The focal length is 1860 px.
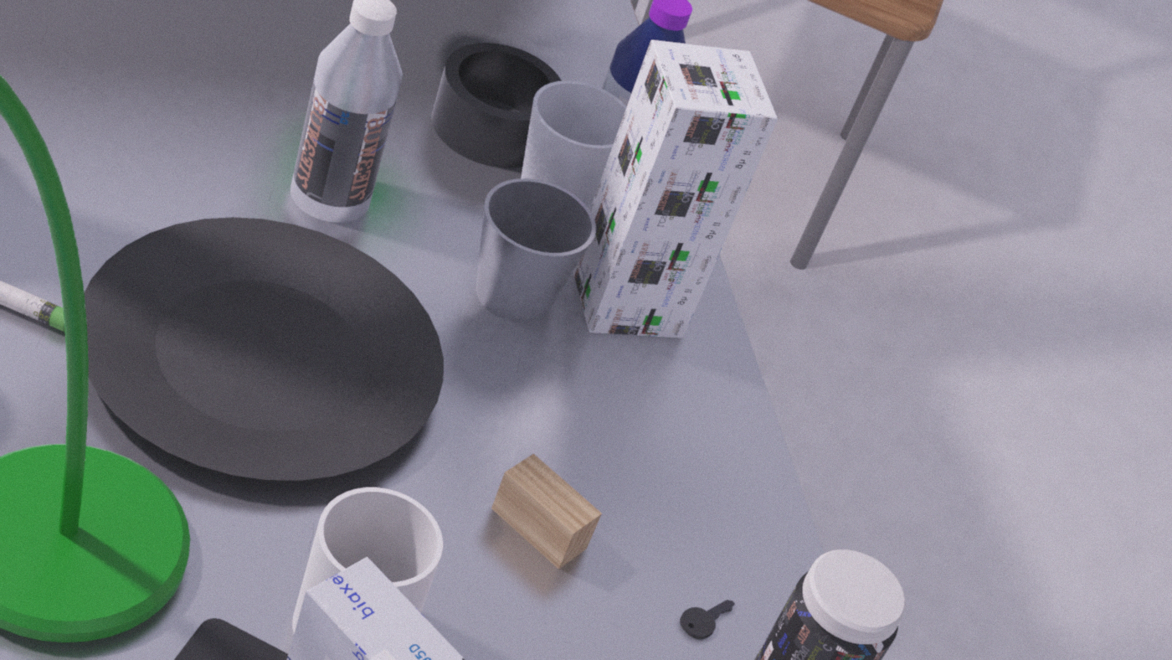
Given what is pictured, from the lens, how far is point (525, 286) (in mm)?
1306

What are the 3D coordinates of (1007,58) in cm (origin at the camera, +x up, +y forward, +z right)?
(50.6, 346.1, 78.5)

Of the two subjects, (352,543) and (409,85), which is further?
(409,85)

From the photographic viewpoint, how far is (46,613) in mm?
1035

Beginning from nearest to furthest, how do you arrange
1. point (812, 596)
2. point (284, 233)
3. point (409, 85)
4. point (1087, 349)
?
point (812, 596), point (284, 233), point (409, 85), point (1087, 349)

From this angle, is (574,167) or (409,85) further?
(409,85)

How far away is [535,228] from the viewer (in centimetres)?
135.5

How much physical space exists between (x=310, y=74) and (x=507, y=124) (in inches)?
6.76

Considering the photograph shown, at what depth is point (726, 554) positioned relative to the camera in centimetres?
123.2

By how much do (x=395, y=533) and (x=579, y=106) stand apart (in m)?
0.447

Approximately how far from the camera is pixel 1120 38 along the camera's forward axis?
363.4cm

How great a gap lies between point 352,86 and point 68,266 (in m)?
0.396

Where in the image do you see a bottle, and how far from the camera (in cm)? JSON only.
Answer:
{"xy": [348, 116], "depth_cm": 129.5}

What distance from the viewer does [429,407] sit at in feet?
4.041

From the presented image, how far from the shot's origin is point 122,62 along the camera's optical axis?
142.6 centimetres

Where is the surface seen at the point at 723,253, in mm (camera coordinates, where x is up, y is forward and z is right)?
(116, 2812, 208)

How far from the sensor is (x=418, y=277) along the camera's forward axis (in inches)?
52.89

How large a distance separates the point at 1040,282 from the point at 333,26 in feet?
5.687
